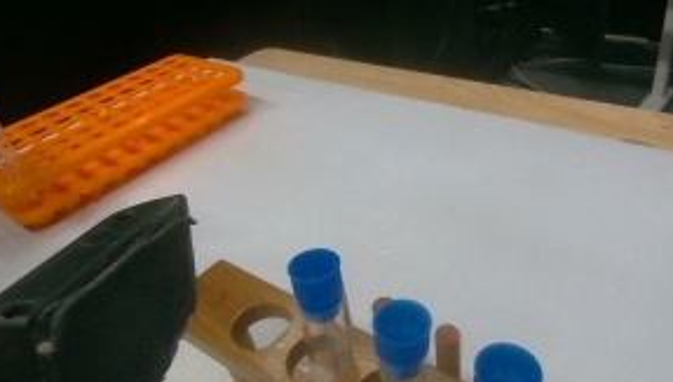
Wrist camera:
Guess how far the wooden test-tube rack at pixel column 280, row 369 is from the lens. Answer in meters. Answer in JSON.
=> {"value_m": 0.179}
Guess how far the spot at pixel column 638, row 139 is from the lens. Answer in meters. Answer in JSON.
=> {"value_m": 0.419}
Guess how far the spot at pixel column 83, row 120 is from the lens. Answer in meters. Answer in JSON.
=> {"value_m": 0.488}
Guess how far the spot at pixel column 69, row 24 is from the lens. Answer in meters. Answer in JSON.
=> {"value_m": 1.110}
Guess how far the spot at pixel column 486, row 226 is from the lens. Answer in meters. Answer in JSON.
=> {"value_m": 0.341}
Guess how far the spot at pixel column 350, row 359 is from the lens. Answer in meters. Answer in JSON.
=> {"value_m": 0.174}
